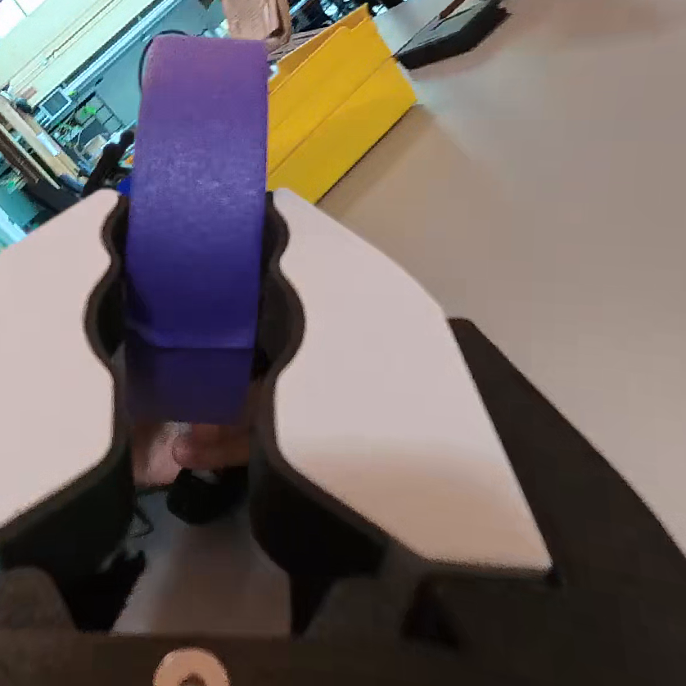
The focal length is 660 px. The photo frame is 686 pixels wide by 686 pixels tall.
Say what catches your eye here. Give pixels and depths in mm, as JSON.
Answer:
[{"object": "tape roll", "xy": [197, 215], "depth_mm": 117}]

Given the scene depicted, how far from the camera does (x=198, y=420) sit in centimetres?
14.6

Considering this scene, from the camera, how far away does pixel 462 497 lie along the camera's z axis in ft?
0.257

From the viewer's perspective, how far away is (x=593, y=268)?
0.287 meters

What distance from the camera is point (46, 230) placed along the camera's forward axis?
4.04 inches

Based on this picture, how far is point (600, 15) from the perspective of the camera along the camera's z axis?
19.41 inches

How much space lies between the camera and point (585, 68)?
438 mm

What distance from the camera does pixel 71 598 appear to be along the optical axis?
34.0 cm
